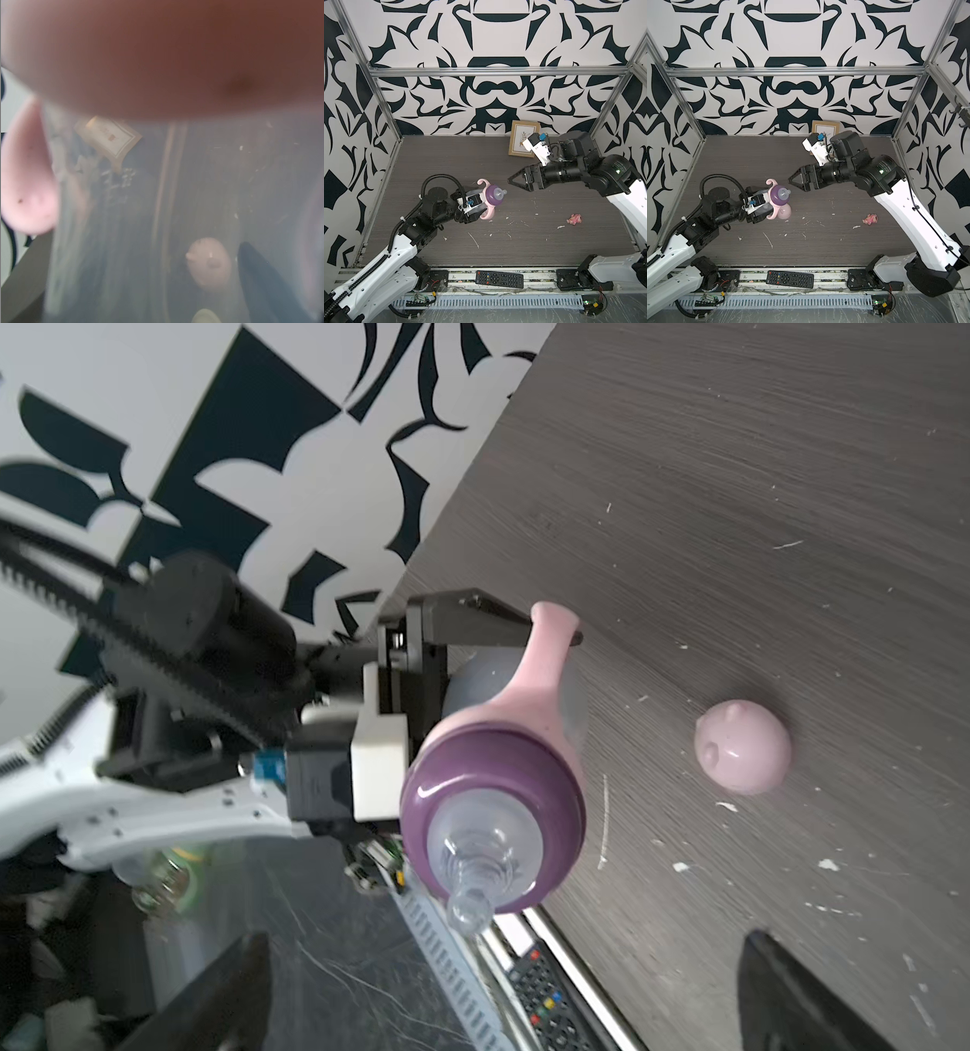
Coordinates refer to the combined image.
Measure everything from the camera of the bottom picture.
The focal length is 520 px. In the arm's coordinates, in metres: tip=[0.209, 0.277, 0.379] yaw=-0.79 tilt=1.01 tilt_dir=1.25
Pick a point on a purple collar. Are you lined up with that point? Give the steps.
Purple collar: at (493, 777)
Spot straight below the gripper: (814, 909)
Offset right in the picture ~ -0.040 m
Offset up in the picture ~ 0.040 m
Picture right, in the arm's axes = (cos(yaw), sin(yaw)) = (cos(-0.79), sin(-0.79)) = (0.704, -0.710)
Picture up, in the arm's axes = (-sin(yaw), cos(yaw)) = (0.710, 0.704)
Move = offset right * picture right + offset up * picture up = -0.040 * (0.704, -0.710) + 0.040 * (0.710, 0.704) = (0.000, 0.057) m
Target = tip + move = (0.209, 0.277) + (0.000, 0.057) = (0.209, 0.334) m
Distance to move = sqrt(0.000**2 + 0.057**2) = 0.057 m
Lined up (within 0.02 m)? 0.057 >= 0.02, so no
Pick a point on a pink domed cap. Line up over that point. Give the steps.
Pink domed cap: at (742, 757)
Spot straight below the gripper: (814, 909)
Offset right in the picture ~ -0.022 m
Offset up in the picture ~ 0.094 m
Picture right, in the arm's axes = (cos(yaw), sin(yaw)) = (cos(-0.79), sin(-0.79)) = (0.704, -0.710)
Picture up, in the arm's axes = (-sin(yaw), cos(yaw)) = (0.710, 0.704)
Move = offset right * picture right + offset up * picture up = -0.022 * (0.704, -0.710) + 0.094 * (0.710, 0.704) = (0.051, 0.082) m
Target = tip + move = (0.209, 0.277) + (0.051, 0.082) = (0.260, 0.359) m
Distance to move = sqrt(0.051**2 + 0.082**2) = 0.097 m
Already lined up (within 0.02 m)? 0.097 >= 0.02, so no
